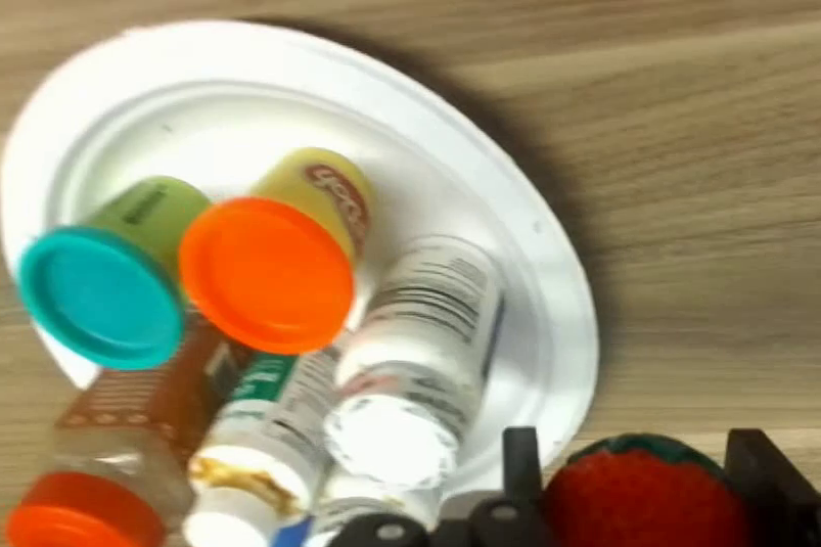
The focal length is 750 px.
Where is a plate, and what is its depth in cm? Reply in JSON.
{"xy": [189, 98], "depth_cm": 23.3}
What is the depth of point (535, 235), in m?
0.240
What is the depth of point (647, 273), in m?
0.268
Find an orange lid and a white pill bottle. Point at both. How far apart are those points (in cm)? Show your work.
Orange lid: pixel (266, 267), depth ≈ 21.7 cm
White pill bottle: pixel (411, 369), depth ≈ 22.1 cm
Offset in the image plane ≈ 5.1 cm
Depth offset = 22.1 − 21.7 = 0.4 cm
Distance = √(offset in the image plane² + depth offset²) = √(5.1² + 0.4²) = 5.1 cm
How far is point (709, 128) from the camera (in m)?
0.231
